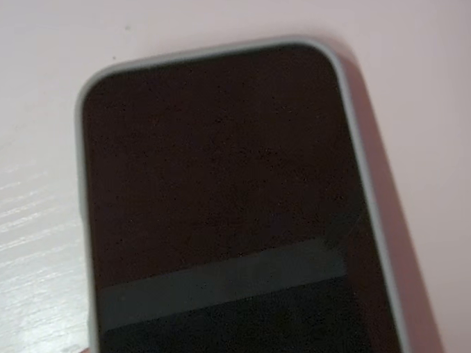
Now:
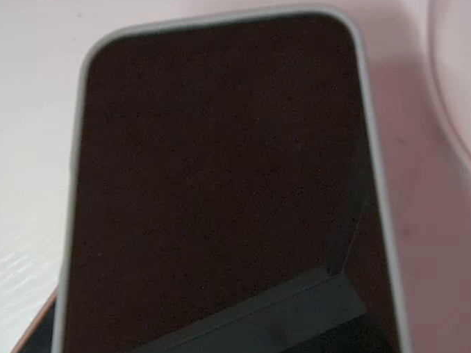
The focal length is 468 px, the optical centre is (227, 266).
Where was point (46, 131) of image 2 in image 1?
[45, 164]
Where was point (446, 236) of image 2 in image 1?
out of view
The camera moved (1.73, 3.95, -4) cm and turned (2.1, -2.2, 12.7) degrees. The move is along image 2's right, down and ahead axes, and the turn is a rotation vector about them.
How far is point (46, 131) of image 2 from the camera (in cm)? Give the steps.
Match in image 1: (45, 164)
Lens distortion: small, but non-square pixels can throw off triangulation
Estimated depth ~ 19.1 cm
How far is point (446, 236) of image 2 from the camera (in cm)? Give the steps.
Match in image 1: out of view, so can't triangulate
Estimated depth ~ 15.0 cm
